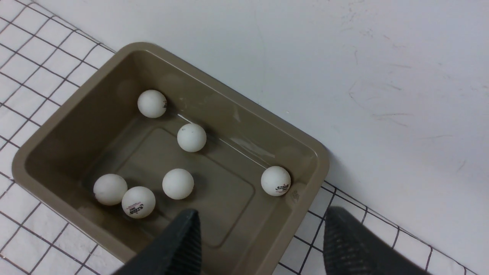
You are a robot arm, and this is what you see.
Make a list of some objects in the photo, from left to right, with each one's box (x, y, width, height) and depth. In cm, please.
- brown plastic bin: [13, 43, 316, 232], 50.2 cm
- white ping pong ball: [93, 174, 35, 32], 42.7 cm
- white ping pong ball: [121, 186, 34, 33], 42.3 cm
- white ping pong ball: [137, 90, 30, 28], 48.5 cm
- white ping pong ball: [162, 168, 32, 32], 44.2 cm
- white ping pong ball: [177, 123, 30, 29], 47.1 cm
- white ping pong ball: [261, 166, 30, 30], 45.2 cm

